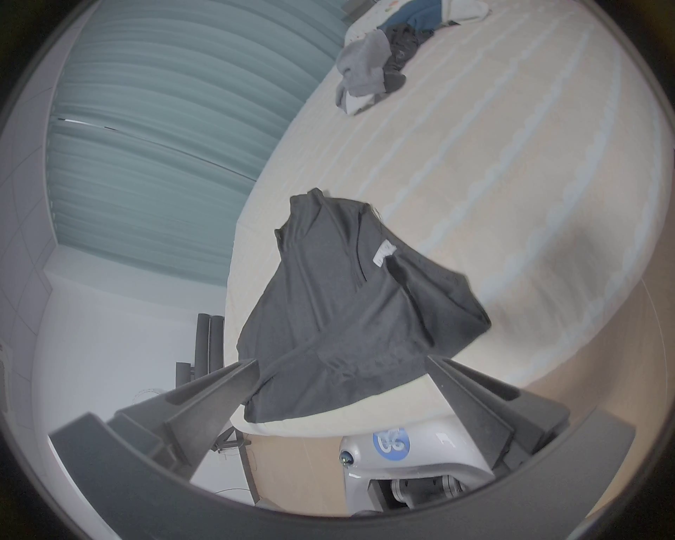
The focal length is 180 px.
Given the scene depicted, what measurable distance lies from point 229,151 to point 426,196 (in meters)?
1.654

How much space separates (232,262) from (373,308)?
3.807 feet

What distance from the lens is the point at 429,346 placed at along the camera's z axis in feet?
0.463

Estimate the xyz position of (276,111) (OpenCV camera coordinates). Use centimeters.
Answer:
(-46.3, -120.8, 107.4)

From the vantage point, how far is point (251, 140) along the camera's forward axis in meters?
1.185

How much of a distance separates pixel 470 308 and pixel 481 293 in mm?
19

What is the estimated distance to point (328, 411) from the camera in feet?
0.717

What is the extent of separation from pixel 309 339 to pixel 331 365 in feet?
0.244

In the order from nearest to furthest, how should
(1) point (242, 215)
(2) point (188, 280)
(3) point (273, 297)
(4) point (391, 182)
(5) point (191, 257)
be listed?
1. (4) point (391, 182)
2. (3) point (273, 297)
3. (1) point (242, 215)
4. (5) point (191, 257)
5. (2) point (188, 280)

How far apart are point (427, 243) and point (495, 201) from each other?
0.080m

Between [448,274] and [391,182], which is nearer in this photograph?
[448,274]

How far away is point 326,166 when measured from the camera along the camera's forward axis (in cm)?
39.6

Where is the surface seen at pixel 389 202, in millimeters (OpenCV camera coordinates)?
(71, -92, 234)

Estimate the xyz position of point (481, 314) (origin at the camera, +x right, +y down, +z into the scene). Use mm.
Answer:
(116, 36, 121)

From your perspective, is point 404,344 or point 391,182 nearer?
point 404,344

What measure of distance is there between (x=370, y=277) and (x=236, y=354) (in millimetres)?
692

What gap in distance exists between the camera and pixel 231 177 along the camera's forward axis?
136.0 centimetres

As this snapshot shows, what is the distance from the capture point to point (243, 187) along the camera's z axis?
146.1cm

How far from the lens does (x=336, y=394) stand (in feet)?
0.683

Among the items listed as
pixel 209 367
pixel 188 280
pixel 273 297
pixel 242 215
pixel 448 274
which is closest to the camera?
pixel 448 274

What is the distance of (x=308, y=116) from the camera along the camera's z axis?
695mm

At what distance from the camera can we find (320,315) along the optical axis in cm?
27.7

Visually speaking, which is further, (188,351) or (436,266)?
(188,351)
